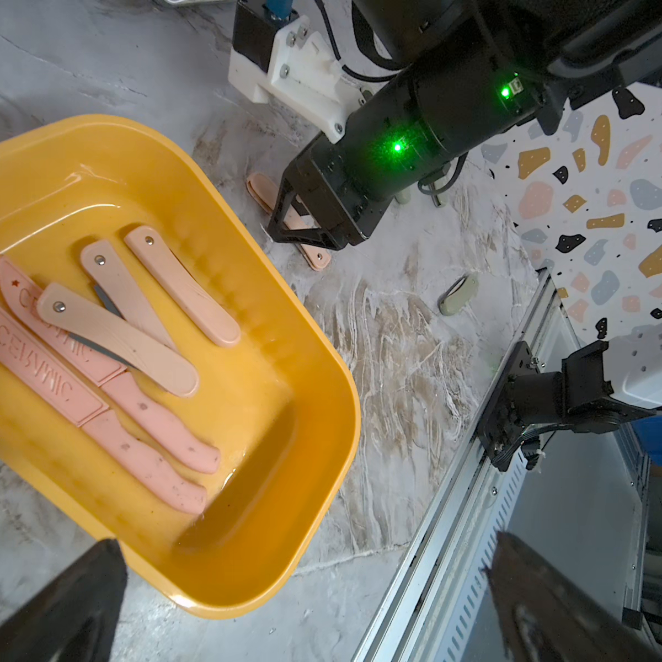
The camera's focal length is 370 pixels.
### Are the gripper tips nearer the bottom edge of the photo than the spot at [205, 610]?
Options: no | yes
no

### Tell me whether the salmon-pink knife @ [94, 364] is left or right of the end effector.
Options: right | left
left

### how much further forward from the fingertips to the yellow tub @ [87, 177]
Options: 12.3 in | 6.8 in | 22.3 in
6.8 in

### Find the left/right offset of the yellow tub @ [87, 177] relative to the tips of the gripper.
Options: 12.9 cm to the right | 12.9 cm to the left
12.9 cm to the left

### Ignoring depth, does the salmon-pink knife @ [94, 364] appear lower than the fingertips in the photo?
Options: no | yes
no

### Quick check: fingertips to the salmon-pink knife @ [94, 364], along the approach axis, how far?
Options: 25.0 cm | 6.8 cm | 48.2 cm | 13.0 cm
13.0 cm

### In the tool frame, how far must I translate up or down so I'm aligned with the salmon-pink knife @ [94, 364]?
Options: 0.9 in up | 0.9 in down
0.9 in down

